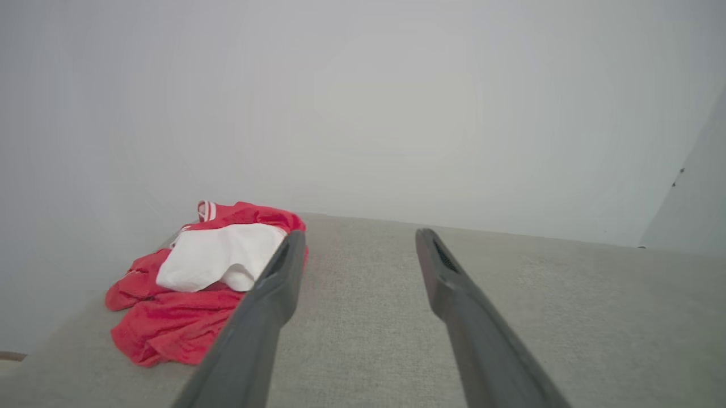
Is it the case that the garment is closer to the camera than the point at 654,17? (Y/N)
Y
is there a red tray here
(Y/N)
N
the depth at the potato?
I can't see the potato here.
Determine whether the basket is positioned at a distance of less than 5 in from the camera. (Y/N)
I don't see the basket anywhere in the frame.
